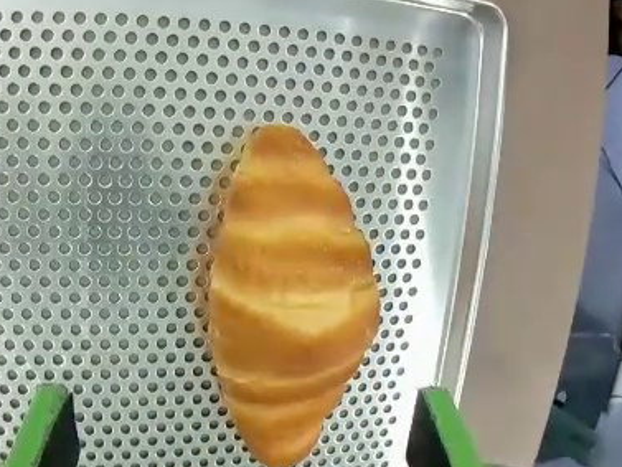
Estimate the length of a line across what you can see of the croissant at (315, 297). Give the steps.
Physical size ≈ 6.5 cm
Edges: (207, 297), (378, 297)
Apparent size = 378 - 207 = 171 px
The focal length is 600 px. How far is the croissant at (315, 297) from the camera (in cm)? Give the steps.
Distance = focal length × physical size / apparent size = 600 × 6.5 / 171 = 22.8 cm
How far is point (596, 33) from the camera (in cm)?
27.0
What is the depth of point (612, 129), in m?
1.35
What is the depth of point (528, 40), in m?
0.26
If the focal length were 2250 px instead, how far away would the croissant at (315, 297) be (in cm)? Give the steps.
Distance = focal length × physical size / apparent size = 2250 × 6.5 / 171 = 85.5 cm
